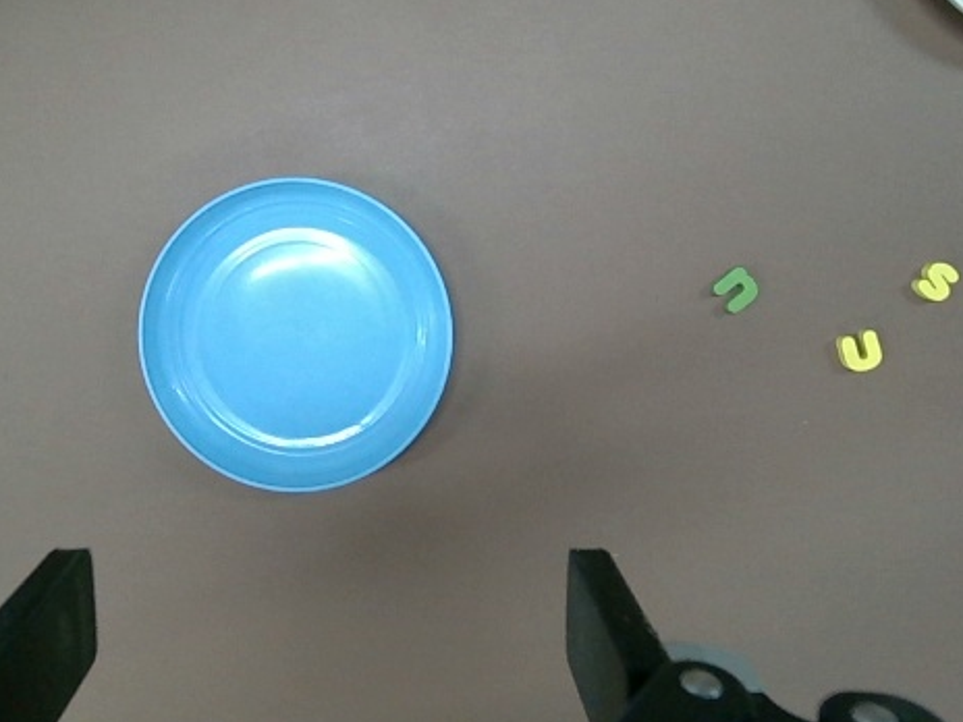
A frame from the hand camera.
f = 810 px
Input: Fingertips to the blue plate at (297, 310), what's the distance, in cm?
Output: 36.1 cm
